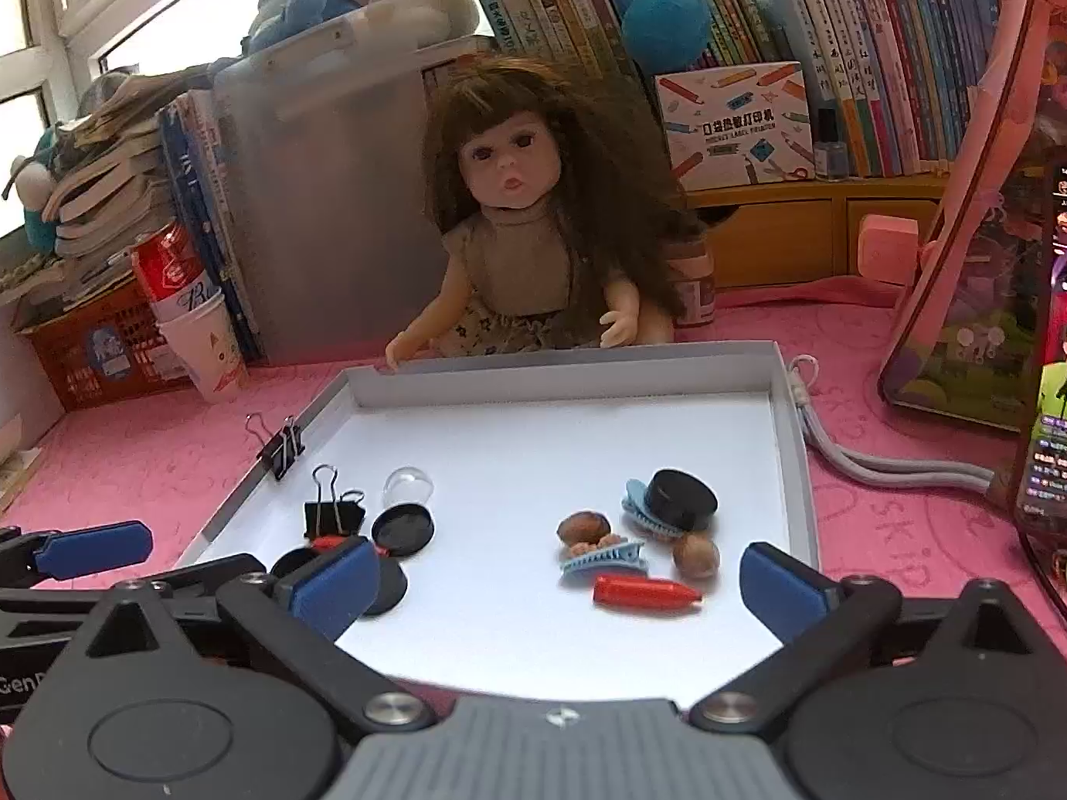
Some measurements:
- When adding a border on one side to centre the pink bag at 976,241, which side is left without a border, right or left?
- left
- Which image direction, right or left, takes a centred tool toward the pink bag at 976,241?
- right
